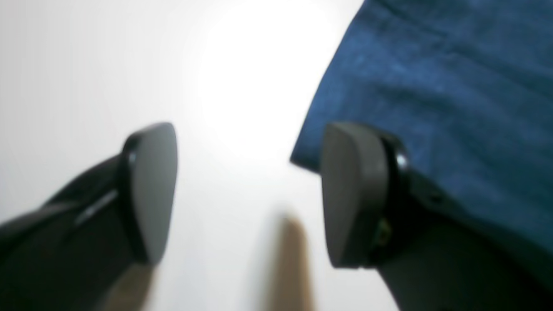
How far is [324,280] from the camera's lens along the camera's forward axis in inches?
5.42

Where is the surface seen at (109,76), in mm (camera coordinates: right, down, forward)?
(-75, -35, 148)

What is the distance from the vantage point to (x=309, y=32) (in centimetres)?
16.7

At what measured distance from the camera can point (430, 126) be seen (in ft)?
0.533

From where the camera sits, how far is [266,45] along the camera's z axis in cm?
16.2

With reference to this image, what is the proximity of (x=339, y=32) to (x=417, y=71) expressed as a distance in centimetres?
4.2

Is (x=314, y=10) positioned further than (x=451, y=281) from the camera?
Yes

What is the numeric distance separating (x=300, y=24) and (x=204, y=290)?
5.04 inches

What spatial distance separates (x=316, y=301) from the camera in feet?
0.443

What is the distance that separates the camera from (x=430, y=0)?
0.595 feet

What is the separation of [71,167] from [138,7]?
81mm

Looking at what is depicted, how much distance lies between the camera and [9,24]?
14.8 cm

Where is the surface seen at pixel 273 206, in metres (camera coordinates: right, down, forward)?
(-0.002, 0.022, 0.142)

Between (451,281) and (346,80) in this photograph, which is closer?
(451,281)

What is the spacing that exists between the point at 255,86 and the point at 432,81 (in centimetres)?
8.5

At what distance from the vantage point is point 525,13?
190 mm

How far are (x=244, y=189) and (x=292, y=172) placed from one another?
2.2 centimetres

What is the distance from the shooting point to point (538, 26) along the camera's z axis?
189 millimetres

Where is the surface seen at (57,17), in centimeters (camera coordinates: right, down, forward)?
(-10.2, -6.4, 15.2)

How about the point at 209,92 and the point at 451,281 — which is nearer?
the point at 451,281

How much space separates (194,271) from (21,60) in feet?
0.397
